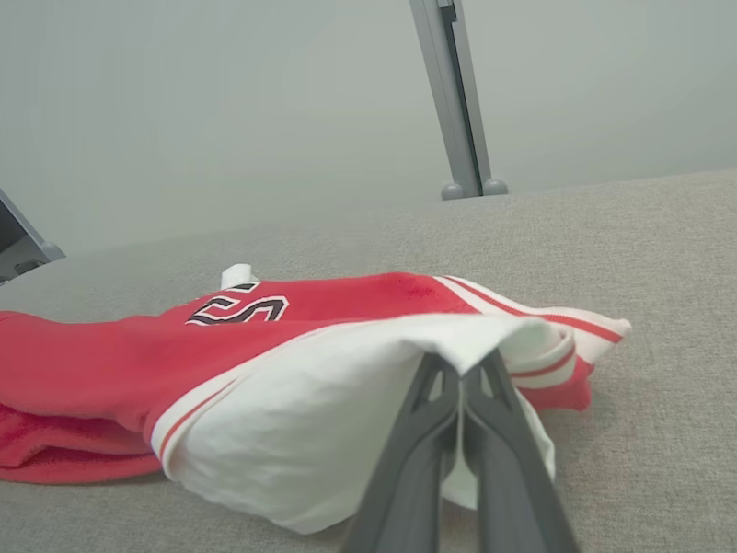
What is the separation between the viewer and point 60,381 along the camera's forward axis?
10.66 inches

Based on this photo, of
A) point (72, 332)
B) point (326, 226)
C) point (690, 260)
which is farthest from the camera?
point (326, 226)

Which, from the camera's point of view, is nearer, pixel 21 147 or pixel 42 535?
pixel 42 535

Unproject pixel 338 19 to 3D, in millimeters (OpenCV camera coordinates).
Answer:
(-41, -362, 669)

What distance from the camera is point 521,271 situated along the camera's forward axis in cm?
28.7

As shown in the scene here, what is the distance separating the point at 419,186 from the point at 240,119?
317 millimetres

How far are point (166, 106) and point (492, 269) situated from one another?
29.56 inches

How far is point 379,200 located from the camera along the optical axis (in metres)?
0.83

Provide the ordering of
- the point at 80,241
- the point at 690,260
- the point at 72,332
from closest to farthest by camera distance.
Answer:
the point at 690,260, the point at 72,332, the point at 80,241

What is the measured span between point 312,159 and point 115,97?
35.6cm

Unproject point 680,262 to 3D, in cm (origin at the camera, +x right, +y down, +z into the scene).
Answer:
(18.8, -0.9, 24.7)

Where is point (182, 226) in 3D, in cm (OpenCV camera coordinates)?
(-37.5, -10.0, 101.8)

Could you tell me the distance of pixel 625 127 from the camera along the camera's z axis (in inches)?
23.85

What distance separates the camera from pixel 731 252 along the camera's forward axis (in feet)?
0.79

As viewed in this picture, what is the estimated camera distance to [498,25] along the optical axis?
1.951 ft

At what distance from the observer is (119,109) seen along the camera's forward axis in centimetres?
88.4

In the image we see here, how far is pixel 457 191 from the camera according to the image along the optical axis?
76.3 centimetres

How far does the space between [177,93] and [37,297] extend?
438 mm

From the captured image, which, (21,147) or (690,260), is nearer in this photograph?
(690,260)

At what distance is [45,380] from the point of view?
0.28m

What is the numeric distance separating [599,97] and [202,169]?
2.284 ft

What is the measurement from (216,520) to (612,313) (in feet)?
0.73

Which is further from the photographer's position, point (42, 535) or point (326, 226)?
point (326, 226)
